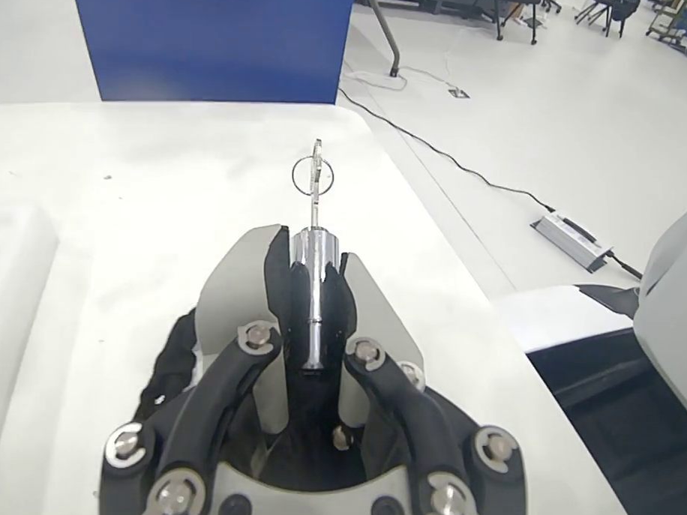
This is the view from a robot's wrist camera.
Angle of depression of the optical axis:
45°
